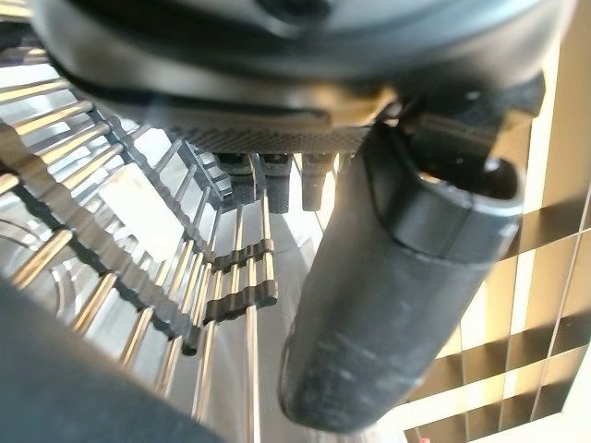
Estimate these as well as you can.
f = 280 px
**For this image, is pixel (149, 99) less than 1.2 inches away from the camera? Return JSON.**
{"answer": false}

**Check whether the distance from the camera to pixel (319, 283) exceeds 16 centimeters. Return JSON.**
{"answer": false}

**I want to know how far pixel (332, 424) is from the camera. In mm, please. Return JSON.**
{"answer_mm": 81}

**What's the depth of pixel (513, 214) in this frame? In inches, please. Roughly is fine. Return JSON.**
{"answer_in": 2}

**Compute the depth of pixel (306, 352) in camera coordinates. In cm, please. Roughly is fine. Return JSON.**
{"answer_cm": 7}

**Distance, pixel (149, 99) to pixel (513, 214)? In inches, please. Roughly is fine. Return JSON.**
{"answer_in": 3}

